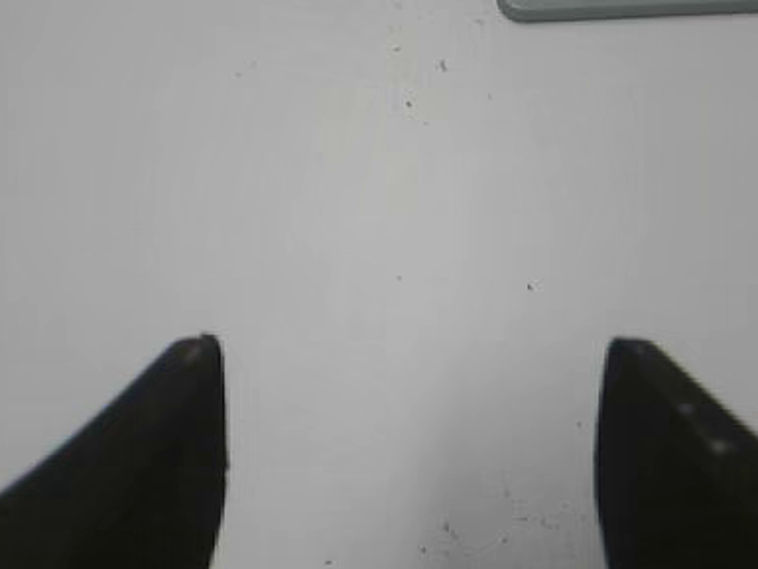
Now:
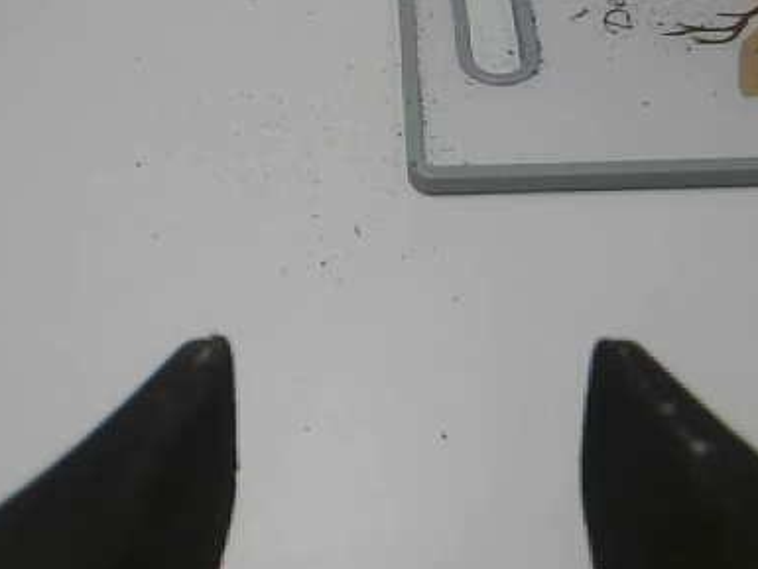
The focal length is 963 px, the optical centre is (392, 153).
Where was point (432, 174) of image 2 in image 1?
[522, 4]
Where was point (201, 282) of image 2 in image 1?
[287, 128]
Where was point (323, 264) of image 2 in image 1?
[408, 108]
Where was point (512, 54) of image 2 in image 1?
out of view
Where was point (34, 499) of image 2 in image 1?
on the gripper
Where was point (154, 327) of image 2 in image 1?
[245, 177]
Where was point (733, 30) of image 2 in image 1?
out of view
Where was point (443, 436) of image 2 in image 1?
[528, 293]
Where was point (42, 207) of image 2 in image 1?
[120, 42]
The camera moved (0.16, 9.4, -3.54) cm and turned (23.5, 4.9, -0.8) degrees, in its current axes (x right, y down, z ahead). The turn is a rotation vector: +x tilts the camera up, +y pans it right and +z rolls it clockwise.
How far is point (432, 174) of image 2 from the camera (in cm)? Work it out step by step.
Match in image 1: (522, 4)
Lens distortion: small
With the camera's turn undone = (522, 4) rotated by (-23.5, -4.9, 0.8) degrees = (439, 407)
Shift in y = 407 - 174 = 233 px
Pixels from centre = 407 - 153 = 254 px
Depth = (focal length * move down - pixels from centre * move ahead) / shift = (963 * 9.4 - 254 * (-3.54)) / 233 = (9052.2 - (-899.16)) / 233 = 9951.36 / 233 = 42.7 cm
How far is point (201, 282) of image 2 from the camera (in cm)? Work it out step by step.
Match in image 1: (287, 128)
Lens distortion: small
With the camera's turn undone = (287, 128) rotated by (-23.5, -4.9, 0.8) degrees = (187, 543)
Shift in y = 543 - 282 = 261 px
Pixels from centre = 543 - 153 = 390 px
Depth = (focal length * move down - pixels from centre * move ahead) / shift = (963 * 9.4 - 390 * (-3.54)) / 261 = (9052.2 - (-1380.6)) / 261 = 10432.8 / 261 = 40.0 cm
